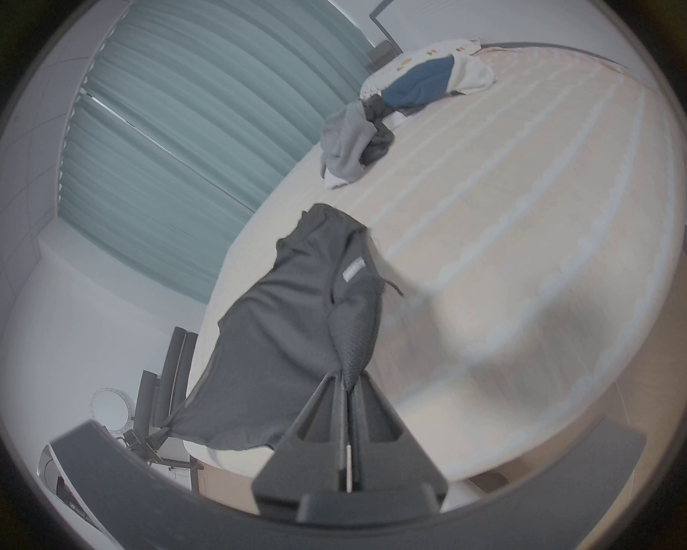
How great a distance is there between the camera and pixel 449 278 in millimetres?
164

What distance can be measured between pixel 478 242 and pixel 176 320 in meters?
2.839

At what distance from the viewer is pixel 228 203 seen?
1.437m

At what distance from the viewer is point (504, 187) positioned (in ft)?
0.501

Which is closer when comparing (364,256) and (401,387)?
(401,387)

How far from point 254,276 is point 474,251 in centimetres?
56.3

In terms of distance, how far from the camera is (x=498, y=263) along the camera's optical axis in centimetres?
13.5

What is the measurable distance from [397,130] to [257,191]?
1426 mm

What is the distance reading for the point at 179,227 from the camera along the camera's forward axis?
1.431 meters

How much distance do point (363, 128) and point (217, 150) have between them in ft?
4.829

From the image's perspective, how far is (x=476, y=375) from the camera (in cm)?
11.3

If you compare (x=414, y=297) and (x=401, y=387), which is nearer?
(x=401, y=387)

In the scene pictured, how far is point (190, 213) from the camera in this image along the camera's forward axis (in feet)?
4.539

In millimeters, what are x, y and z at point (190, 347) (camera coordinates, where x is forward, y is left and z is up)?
(1774, 1850, -876)

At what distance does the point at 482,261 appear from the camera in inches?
5.77

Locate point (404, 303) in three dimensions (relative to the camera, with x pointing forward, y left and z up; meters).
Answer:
(0.187, -0.065, -0.029)

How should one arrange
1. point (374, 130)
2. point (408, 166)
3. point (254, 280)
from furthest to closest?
1. point (254, 280)
2. point (374, 130)
3. point (408, 166)

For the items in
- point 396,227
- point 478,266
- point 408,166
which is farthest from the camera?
point 408,166

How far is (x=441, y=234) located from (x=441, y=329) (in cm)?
10.6

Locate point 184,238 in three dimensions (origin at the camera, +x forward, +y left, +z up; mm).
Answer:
(1531, 1635, 384)

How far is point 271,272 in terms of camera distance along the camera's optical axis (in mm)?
451

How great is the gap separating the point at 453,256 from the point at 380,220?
13.2 cm

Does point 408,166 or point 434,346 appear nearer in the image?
point 434,346
